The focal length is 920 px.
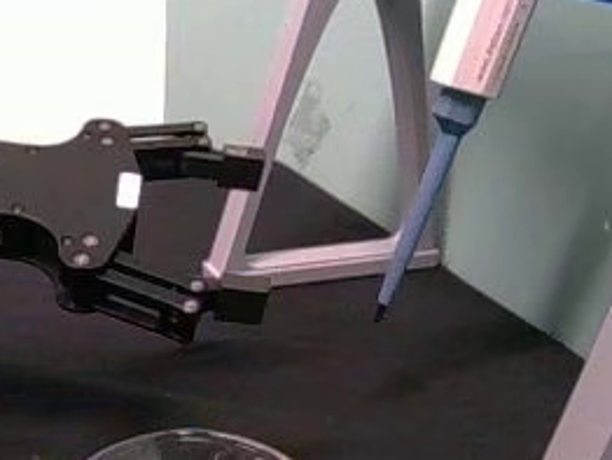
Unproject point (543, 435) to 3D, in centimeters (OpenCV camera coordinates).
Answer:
(11.2, 9.9, 46.2)

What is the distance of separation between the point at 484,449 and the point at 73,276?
22.3 centimetres

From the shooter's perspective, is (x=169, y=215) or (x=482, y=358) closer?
(x=482, y=358)

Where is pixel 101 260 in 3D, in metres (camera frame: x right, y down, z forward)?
(-0.073, 0.011, 0.323)

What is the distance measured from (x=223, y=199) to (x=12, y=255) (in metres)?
0.408

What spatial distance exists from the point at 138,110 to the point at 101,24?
11.5 cm

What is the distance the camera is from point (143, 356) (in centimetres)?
48.7

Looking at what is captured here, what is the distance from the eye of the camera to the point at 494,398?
49.1cm

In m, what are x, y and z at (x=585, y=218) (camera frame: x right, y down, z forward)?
(0.152, -0.006, 0.544)

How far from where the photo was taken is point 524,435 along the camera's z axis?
1.509 feet

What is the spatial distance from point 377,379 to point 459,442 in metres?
0.064

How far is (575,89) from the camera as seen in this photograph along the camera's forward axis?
21.38 inches

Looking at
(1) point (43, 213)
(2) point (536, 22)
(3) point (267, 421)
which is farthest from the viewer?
(2) point (536, 22)

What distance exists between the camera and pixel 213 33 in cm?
96.9

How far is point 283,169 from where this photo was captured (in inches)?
32.94

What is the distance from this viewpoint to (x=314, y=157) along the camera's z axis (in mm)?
813

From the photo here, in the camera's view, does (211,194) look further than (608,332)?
Yes

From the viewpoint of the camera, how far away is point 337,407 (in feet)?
1.517

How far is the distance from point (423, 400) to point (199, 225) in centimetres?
26.6

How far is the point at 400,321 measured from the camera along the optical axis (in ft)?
1.851

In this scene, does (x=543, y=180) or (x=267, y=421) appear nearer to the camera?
(x=267, y=421)

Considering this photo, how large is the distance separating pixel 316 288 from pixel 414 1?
18.3 cm

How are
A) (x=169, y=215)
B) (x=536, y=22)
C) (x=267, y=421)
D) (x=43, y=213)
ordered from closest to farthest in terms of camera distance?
1. (x=43, y=213)
2. (x=267, y=421)
3. (x=536, y=22)
4. (x=169, y=215)
